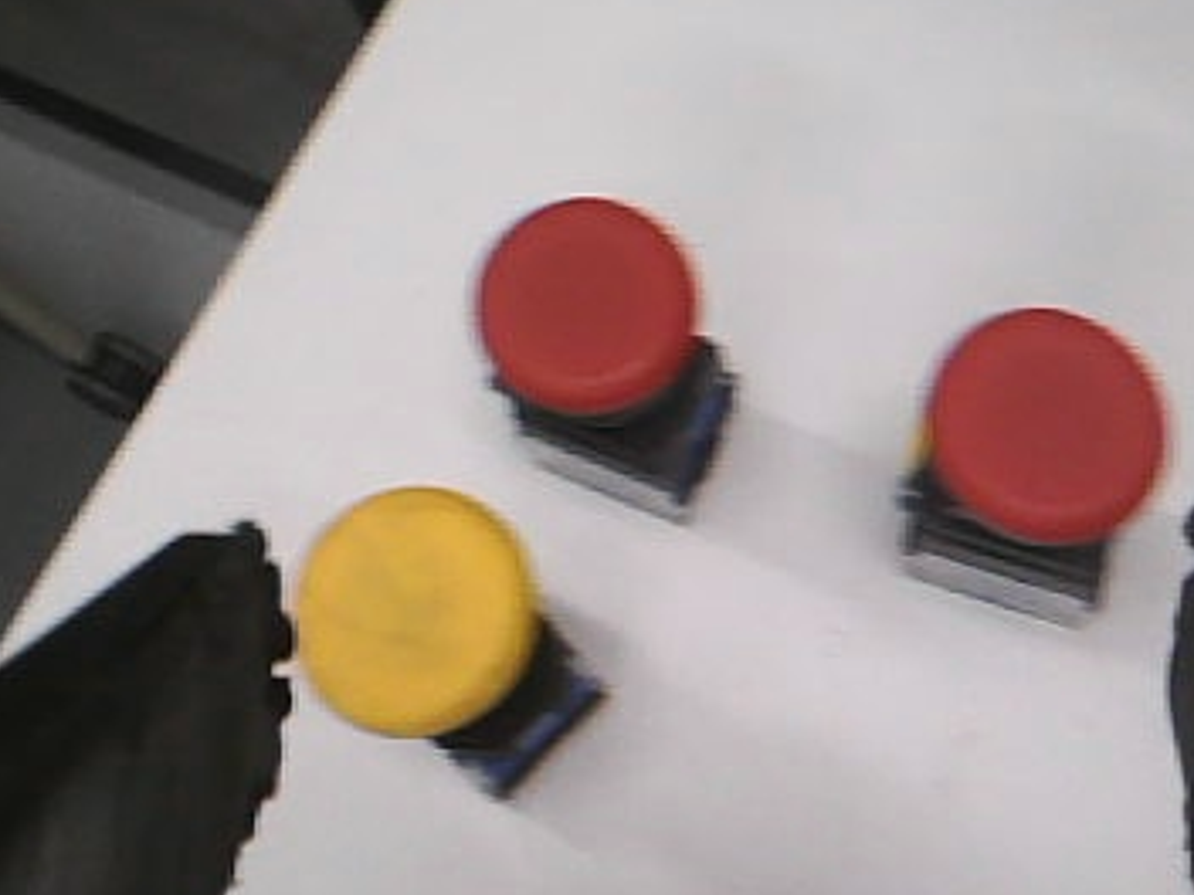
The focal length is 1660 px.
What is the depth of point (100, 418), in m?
1.13
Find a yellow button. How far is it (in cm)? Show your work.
Location: (418, 605)
Edge pixels: (420, 489), (420, 737)
Apparent span = 737 - 489 = 248 px
Real span ≈ 3.7 cm
Depth = focal length × real span / apparent span = 1660 × 3.7 / 248 = 24.8 cm
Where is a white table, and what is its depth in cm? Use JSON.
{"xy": [1073, 32], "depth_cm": 37.5}
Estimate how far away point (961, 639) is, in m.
0.32
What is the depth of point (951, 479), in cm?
26.0
